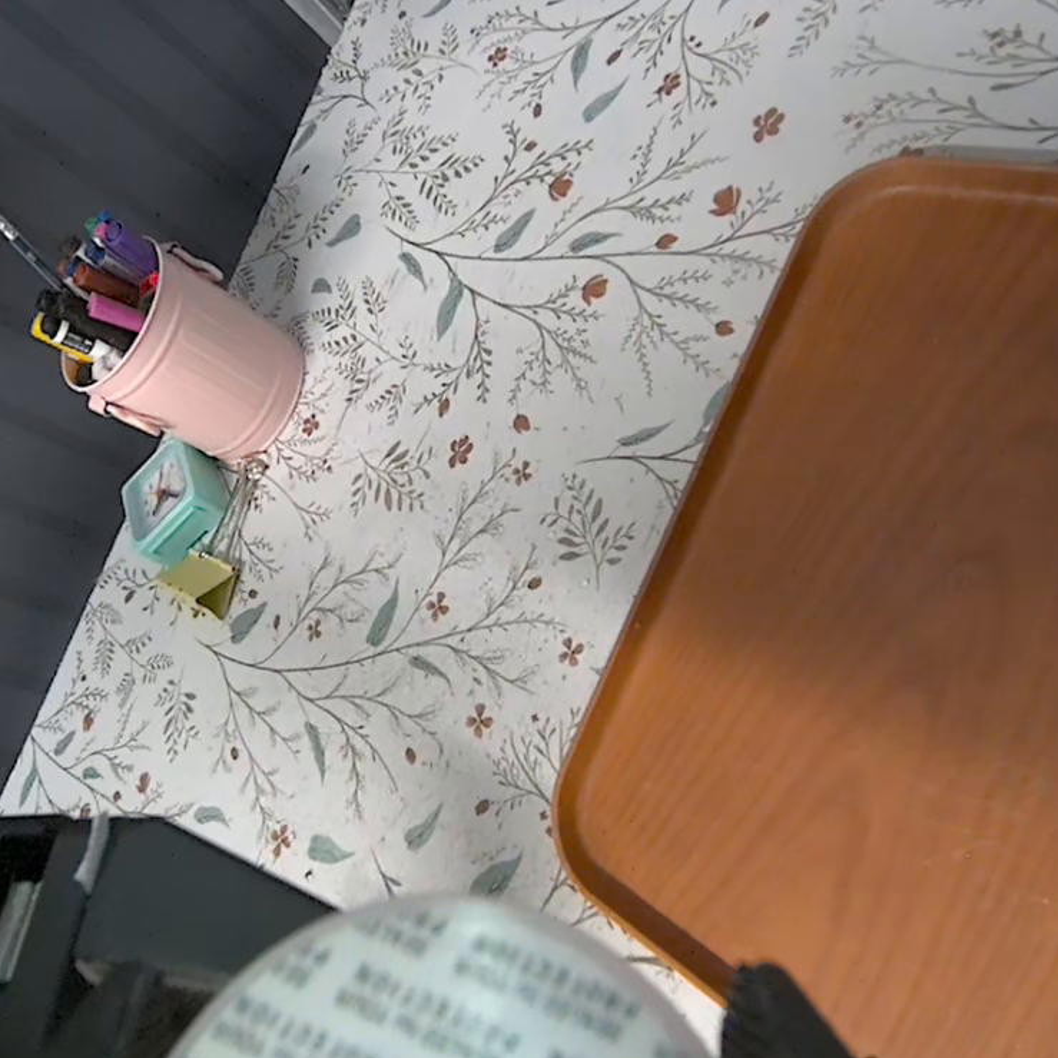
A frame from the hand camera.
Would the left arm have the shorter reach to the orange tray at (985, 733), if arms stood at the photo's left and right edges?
no
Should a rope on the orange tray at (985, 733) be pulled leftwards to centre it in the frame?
yes
